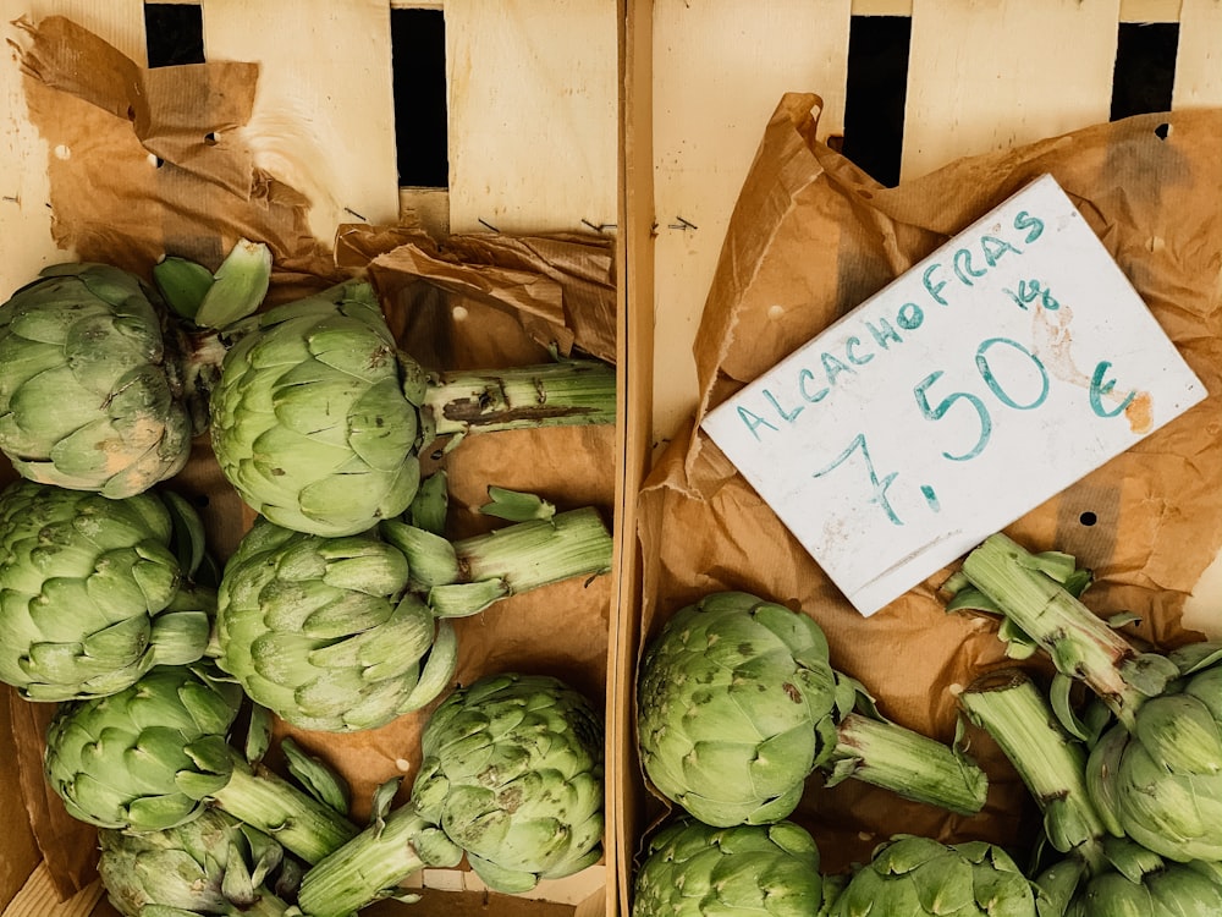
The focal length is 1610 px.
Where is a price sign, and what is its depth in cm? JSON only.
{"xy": [956, 400], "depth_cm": 68.5}
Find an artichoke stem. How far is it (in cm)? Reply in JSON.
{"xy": [1040, 759], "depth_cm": 69.0}
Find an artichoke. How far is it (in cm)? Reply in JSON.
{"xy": [364, 410], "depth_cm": 65.2}
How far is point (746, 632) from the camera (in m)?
0.677
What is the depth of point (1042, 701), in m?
0.700
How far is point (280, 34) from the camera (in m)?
0.720
